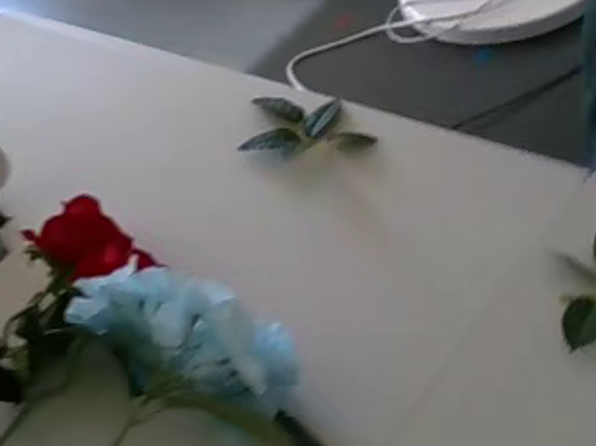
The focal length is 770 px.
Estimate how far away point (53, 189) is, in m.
0.786
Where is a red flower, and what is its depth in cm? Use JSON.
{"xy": [88, 236], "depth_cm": 62.8}
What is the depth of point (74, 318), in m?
0.555
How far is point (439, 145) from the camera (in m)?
0.661
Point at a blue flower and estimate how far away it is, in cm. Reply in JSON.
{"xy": [195, 343], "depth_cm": 50.2}
